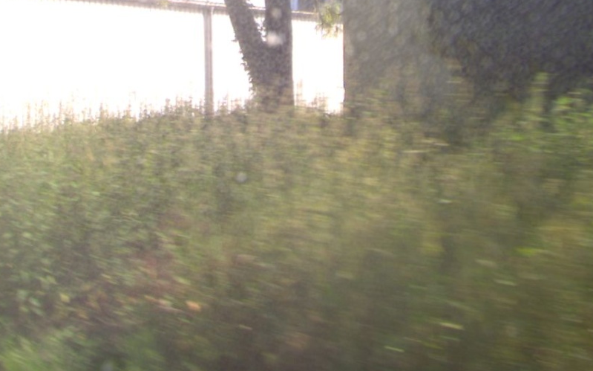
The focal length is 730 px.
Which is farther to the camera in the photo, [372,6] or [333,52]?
[333,52]

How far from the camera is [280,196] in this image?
14.0ft

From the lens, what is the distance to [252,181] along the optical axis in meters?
4.68

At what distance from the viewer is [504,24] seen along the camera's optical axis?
1068 cm

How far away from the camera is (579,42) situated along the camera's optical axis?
968 cm

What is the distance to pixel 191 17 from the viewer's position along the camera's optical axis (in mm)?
22268

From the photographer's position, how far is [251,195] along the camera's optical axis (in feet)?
14.8

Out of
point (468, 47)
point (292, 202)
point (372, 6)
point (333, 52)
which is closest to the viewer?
point (292, 202)

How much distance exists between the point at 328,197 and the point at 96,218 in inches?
70.9

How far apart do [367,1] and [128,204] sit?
890 centimetres

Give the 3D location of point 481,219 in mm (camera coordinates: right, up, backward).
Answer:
(949, -159, -3964)

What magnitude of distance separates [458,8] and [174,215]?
773cm

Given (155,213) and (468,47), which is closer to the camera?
(155,213)

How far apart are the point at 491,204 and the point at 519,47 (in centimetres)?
766

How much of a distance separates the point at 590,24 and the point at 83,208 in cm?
710

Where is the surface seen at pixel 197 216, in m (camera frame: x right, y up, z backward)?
(-0.62, -0.18, -4.51)

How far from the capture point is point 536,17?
10.3 meters

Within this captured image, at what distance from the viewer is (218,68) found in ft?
76.0

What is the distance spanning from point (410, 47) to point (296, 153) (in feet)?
25.7

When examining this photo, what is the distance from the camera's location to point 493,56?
35.1ft

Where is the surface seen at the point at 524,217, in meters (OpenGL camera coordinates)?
(1.16, -0.15, -3.97)

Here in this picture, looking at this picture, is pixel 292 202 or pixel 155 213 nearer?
pixel 292 202

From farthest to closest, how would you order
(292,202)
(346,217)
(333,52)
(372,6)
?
(333,52) > (372,6) > (346,217) > (292,202)
